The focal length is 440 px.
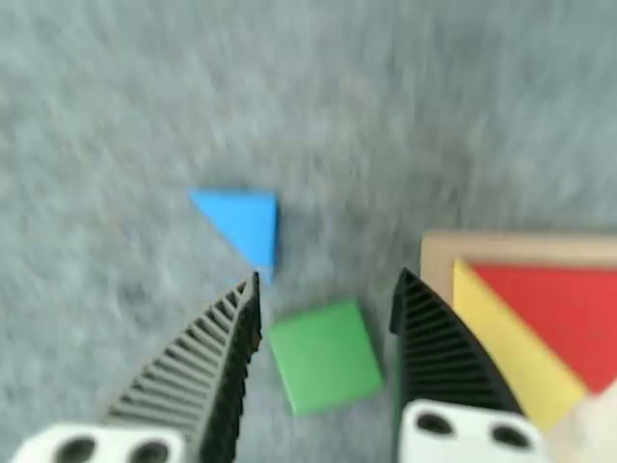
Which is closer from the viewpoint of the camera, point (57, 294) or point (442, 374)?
point (442, 374)

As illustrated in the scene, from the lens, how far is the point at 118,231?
0.543 feet

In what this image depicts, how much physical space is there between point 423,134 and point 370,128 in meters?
0.019

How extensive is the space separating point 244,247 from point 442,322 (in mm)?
69

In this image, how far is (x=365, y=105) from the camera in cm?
16.0

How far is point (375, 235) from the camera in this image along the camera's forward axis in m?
0.159

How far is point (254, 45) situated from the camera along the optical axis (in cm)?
16.9

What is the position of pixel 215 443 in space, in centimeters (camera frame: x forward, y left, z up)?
(8.1, 1.6, -3.9)

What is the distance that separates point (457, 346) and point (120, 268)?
0.124 m

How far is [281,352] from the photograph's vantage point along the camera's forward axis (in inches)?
5.77

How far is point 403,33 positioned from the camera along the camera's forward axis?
15.2 cm

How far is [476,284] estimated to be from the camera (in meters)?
0.139

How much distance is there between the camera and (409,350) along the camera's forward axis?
93mm

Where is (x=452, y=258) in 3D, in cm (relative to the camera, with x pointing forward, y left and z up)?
(14.0, -4.8, -1.0)

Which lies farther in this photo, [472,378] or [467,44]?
[467,44]

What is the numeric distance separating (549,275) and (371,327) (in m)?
0.060

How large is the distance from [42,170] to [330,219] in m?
0.112

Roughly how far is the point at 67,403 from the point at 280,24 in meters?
0.163

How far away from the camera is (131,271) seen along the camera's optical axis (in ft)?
0.539

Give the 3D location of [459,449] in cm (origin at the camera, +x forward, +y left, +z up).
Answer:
(6.5, -2.3, -3.3)

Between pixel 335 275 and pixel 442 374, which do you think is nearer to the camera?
pixel 442 374
